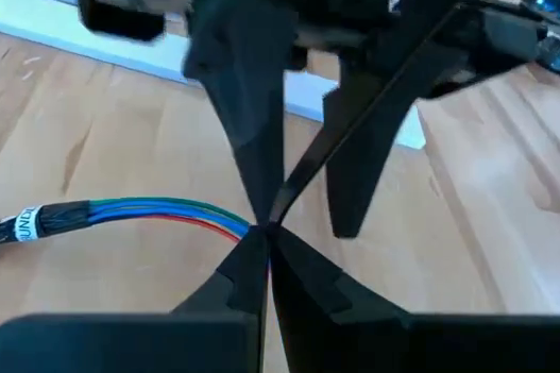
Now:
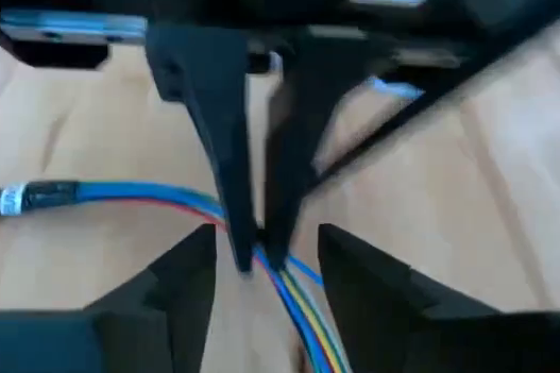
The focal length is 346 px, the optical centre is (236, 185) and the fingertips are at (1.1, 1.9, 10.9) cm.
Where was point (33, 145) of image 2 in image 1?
[52, 170]
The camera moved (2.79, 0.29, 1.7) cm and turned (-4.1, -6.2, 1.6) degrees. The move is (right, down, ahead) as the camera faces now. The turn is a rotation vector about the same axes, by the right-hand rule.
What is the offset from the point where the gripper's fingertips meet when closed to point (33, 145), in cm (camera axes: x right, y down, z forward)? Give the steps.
Same point in image 1: (52, 170)
Lens distortion: small
Corrected for the turn = (52, 170) rotated by (4.1, 6.2, -1.6) degrees = (96, 151)
Shift in x = 96 - 33 = 63 px
Pixels from centre = 96 - 236 = -140 px
Depth = (focal length * move right - pixels from centre * move ahead) / shift = (346 * 2.79 - (-140) * 1.7) / 63 = (965.34 - (-238)) / 63 = 1203.34 / 63 = 19.1 cm
Right of the camera = (x - centre x) * depth / focal length = (33 - 236) * 19.1 / 346 = -11.2 cm
Down from the camera = (y - centre y) * depth / focal length = (145 - 185) * 19.1 / 346 = -2.2 cm
Offset = (right, down, depth) - fingertips = (-11.2, -2.2, 19.1) - (1.1, 1.9, 10.9) = (-12.3, -4.1, 8.2) cm
Between the fingers? no
